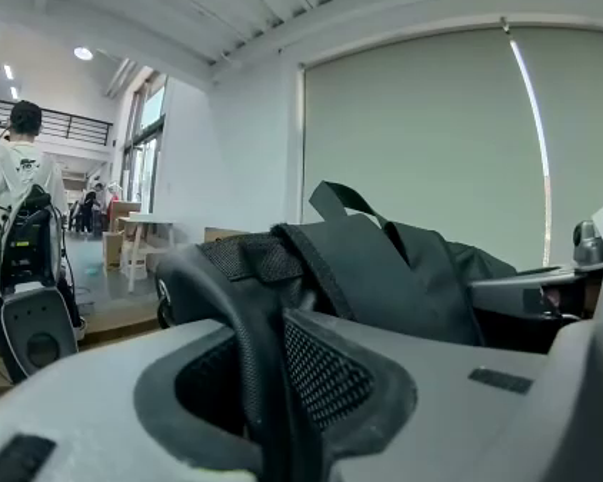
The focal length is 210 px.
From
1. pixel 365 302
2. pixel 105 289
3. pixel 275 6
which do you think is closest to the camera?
pixel 365 302

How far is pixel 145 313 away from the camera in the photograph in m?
1.627

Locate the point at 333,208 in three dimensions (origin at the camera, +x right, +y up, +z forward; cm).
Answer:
(3.0, 3.0, 20.1)

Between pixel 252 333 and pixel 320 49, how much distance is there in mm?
2062

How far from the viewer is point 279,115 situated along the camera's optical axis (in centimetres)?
157.3

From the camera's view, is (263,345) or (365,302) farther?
(365,302)

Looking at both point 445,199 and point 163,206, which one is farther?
point 163,206

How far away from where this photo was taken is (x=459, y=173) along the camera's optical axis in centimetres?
122.6

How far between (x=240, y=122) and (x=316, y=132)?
757 millimetres

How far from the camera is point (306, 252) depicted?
121 mm

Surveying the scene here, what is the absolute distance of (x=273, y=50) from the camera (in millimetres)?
1515

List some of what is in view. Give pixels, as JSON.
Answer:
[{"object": "backpack", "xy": [409, 272]}]

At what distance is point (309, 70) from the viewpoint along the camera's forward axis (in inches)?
63.28

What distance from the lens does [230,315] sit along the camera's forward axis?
0.307 feet

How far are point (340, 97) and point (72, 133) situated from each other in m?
7.089

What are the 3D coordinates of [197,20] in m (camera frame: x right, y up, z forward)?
(-0.850, 1.920, 1.159)

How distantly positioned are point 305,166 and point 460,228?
1.234 meters

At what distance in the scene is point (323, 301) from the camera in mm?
119
